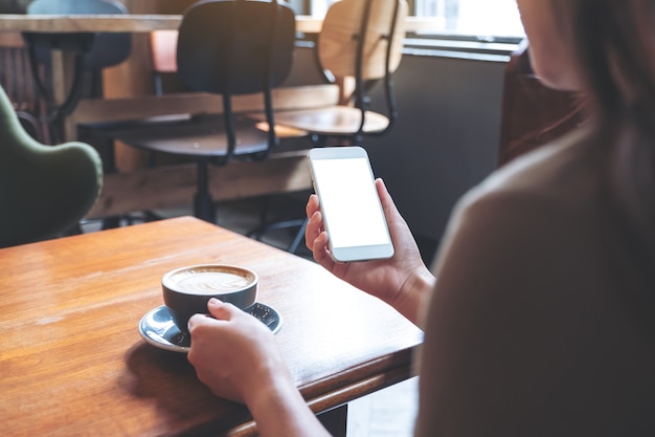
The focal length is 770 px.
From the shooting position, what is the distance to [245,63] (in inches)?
93.9

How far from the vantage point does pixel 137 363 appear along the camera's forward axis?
769 millimetres

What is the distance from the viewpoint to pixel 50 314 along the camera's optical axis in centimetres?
89

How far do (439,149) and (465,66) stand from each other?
14.4 inches

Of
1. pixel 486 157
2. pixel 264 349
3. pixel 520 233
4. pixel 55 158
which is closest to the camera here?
pixel 520 233

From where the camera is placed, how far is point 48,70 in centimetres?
436

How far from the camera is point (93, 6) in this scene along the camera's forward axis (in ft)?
12.0

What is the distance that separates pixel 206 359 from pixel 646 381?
430 mm

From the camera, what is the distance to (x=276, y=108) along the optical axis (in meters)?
3.04

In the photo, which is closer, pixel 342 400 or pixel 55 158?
pixel 342 400

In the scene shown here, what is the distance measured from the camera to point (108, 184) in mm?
2547

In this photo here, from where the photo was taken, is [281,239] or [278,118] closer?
[278,118]

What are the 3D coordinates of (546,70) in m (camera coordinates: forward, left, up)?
(0.45, -0.13, 0.09)

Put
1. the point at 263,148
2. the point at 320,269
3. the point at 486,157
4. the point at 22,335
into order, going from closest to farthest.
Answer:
1. the point at 22,335
2. the point at 320,269
3. the point at 263,148
4. the point at 486,157

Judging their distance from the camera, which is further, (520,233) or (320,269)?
(320,269)

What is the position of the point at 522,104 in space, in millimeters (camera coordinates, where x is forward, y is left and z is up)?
(2539, -644, 376)

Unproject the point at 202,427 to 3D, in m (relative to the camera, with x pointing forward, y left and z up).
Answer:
(0.66, 0.11, -0.18)

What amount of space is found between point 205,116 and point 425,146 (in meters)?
0.95

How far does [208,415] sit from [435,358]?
13.2 inches

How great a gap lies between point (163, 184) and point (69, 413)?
82.3 inches

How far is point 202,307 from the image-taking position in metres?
0.77

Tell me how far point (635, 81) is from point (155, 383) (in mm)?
535

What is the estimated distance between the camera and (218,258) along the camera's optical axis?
111cm
